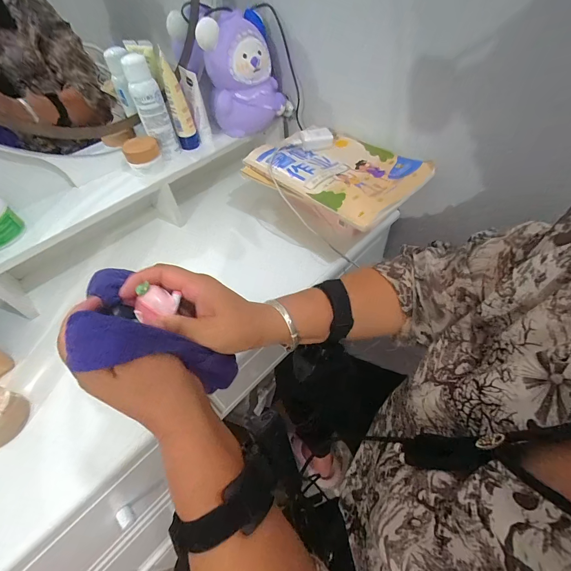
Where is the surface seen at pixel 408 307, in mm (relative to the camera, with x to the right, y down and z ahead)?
(140, 25, 346)

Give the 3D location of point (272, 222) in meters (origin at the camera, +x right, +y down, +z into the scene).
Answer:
(-0.024, -0.117, 0.563)

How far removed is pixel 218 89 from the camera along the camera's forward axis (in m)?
0.53

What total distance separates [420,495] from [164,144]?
581 millimetres

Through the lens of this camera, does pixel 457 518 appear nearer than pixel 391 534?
Yes

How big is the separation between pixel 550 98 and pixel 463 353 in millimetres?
332

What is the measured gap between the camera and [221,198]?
2.007 feet

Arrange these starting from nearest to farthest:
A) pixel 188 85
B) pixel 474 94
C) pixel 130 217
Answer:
pixel 474 94
pixel 188 85
pixel 130 217

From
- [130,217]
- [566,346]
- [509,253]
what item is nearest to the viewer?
[566,346]

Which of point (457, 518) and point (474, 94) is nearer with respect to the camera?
point (457, 518)

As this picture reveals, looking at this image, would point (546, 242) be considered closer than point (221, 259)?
Yes

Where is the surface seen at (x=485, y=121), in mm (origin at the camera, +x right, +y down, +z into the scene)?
(272, -223, 411)

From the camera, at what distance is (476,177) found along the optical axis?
46.0cm

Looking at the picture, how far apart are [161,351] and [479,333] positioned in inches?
11.19

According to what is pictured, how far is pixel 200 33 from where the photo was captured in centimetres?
48.8

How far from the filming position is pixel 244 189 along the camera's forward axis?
608mm

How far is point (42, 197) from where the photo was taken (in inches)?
19.00

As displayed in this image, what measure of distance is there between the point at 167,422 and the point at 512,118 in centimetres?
52.4

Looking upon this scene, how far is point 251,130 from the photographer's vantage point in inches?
22.82

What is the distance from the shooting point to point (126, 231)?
621mm

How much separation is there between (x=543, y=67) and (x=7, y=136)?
88.8 centimetres

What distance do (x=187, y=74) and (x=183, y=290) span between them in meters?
0.44

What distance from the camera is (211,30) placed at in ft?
1.58
